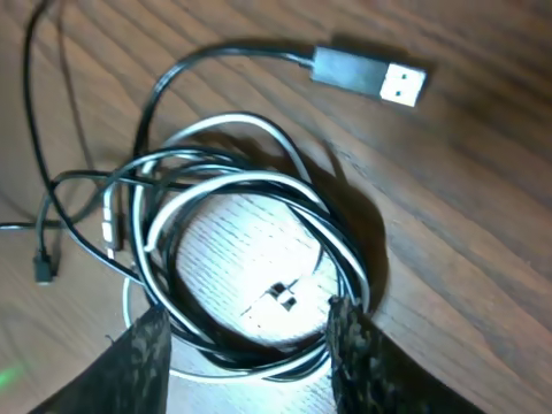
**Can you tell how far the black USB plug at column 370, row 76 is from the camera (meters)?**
0.138 meters

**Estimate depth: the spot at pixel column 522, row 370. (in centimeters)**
14.7 centimeters

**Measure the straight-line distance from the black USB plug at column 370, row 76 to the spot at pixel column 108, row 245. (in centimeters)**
16.3 centimeters

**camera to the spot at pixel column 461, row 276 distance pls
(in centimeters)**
14.7 centimeters

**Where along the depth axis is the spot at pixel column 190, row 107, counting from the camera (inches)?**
6.9 inches

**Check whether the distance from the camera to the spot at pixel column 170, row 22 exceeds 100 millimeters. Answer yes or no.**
yes

